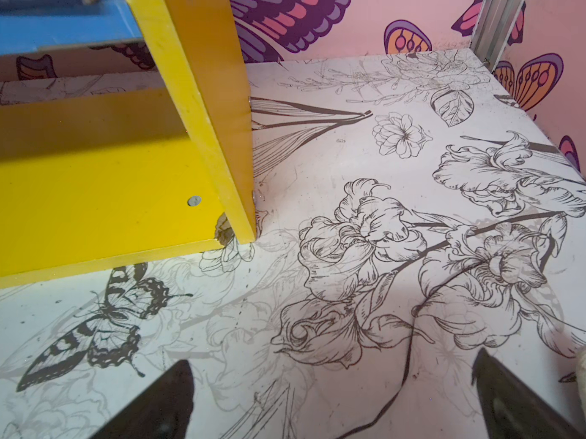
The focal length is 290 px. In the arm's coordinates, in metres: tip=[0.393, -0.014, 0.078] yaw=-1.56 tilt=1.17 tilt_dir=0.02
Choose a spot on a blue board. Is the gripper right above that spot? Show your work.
Blue board: pixel (18, 35)
Going straight down, the gripper lands at: (333, 410)
Error right in the picture ≈ -0.100 m
Error up in the picture ≈ 0.080 m
Picture right, in the arm's axes = (cos(yaw), sin(yaw)) = (cos(-1.56), sin(-1.56)) = (0.011, -1.000)
Picture up, in the arm's axes = (-sin(yaw), cos(yaw)) = (1.000, 0.011)
Move = error right × picture right + error up × picture up = -0.100 × (0.011, -1.000) + 0.080 × (1.000, 0.011) = (0.079, 0.101) m
New position = tip + move = (0.393, -0.014) + (0.079, 0.101) = (0.472, 0.087) m
Distance to move = √(0.079² + 0.101²) = 0.128 m
Lined up (within 0.02 m)? 0.128 ≥ 0.02, so no
